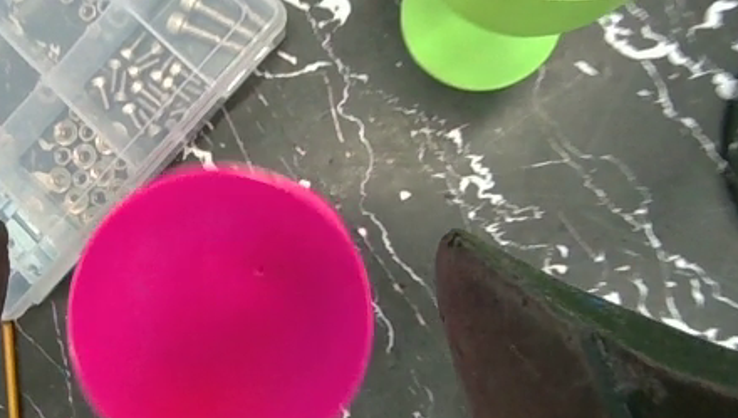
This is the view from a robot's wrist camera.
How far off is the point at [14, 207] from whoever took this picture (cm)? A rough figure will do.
About 33 cm.
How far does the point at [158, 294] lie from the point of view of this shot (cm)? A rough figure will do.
20 cm.
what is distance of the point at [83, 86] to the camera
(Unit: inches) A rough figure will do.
I'd estimate 13 in.
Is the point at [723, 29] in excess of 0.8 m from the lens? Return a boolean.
false
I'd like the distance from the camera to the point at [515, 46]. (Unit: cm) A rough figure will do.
About 36 cm.
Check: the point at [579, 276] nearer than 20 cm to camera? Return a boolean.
false
